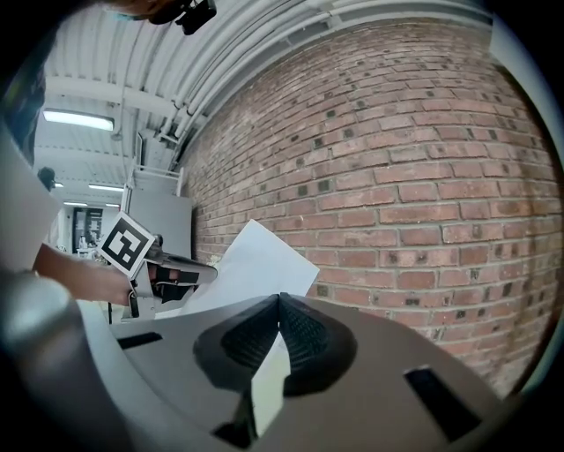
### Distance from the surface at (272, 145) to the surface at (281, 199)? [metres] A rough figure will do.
0.28 metres

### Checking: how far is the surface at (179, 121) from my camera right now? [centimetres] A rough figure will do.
111 centimetres

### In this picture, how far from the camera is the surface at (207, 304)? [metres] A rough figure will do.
0.21 metres

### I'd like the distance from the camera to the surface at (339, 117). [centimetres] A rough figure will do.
38 centimetres

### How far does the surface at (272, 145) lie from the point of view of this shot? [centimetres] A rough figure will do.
57 centimetres

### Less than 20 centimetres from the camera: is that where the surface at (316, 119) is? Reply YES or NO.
NO

